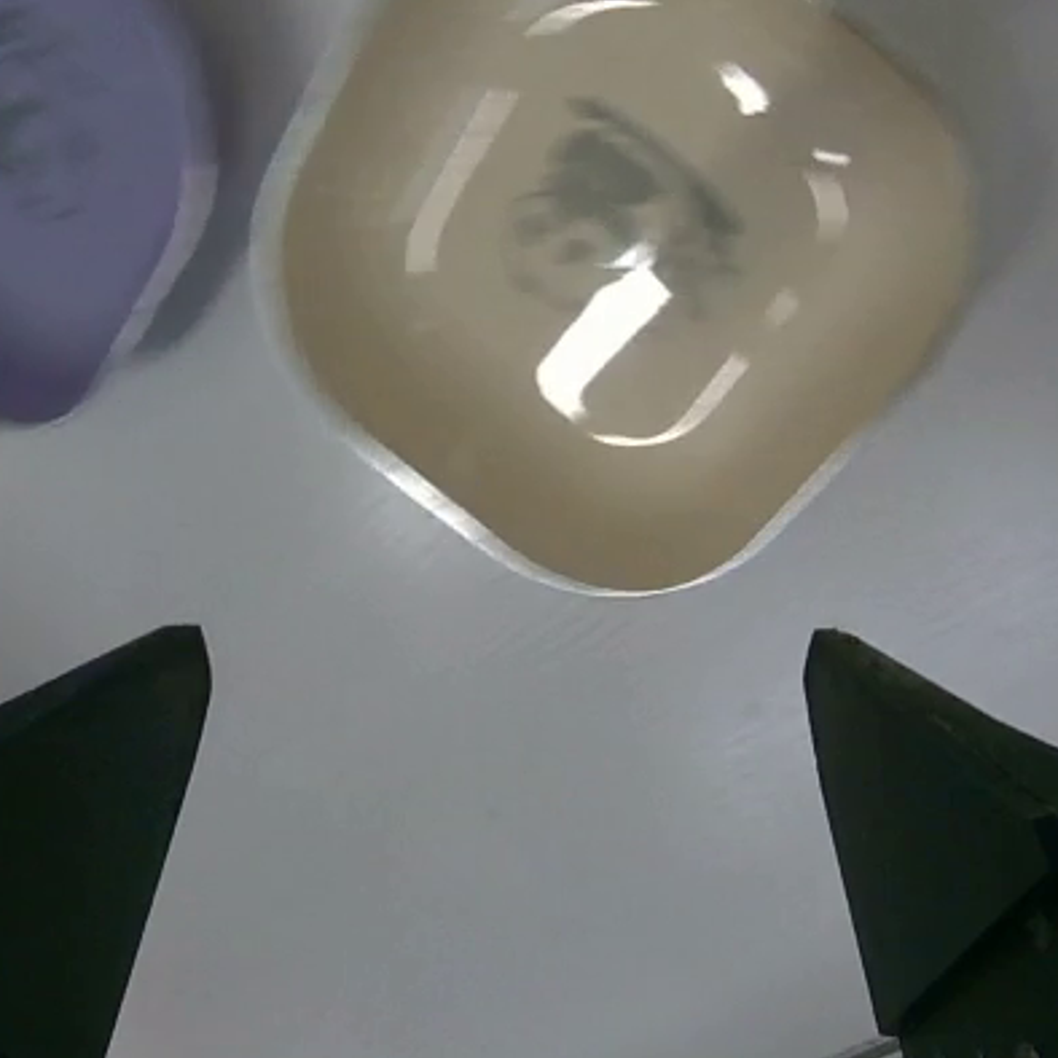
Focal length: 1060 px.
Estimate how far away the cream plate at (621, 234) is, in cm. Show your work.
Actual size ≈ 15.2 cm
Opposite edges: (365, 30), (844, 441)
Size in pixels = √((844 - 365)² + (441 - 30)²) = 631 px
Depth = focal length × actual size / size in pixels = 1060 × 15.2 / 631 = 25.5 cm
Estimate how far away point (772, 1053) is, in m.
0.36
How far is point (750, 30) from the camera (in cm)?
23.2
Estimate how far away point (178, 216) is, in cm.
28.3
